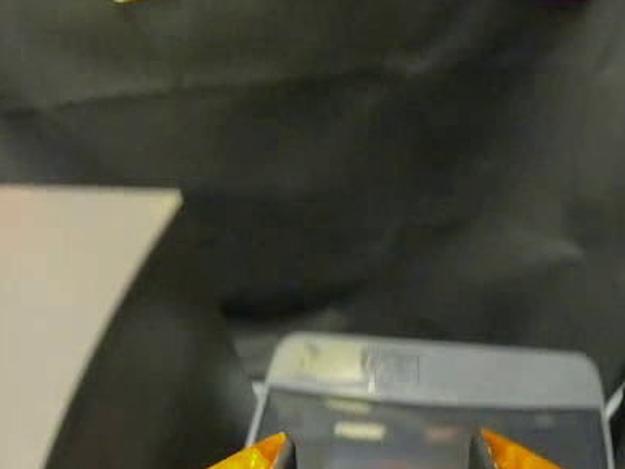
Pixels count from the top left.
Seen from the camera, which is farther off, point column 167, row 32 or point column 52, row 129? Point column 52, row 129
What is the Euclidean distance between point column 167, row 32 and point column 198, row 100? Around 10.3 cm
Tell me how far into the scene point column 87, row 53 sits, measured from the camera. Around 56.9 cm
